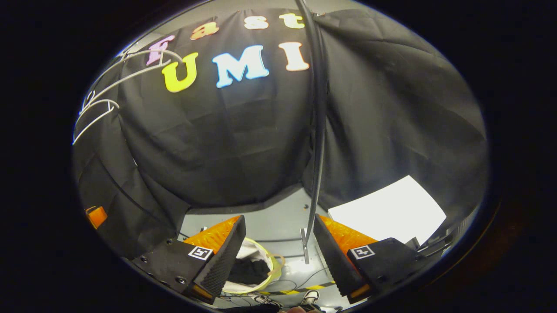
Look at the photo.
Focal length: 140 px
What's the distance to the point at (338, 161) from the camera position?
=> Maybe 915 millimeters.
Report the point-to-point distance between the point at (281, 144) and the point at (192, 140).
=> About 606 millimeters.
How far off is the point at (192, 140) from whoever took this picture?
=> Somewhere near 797 millimeters.
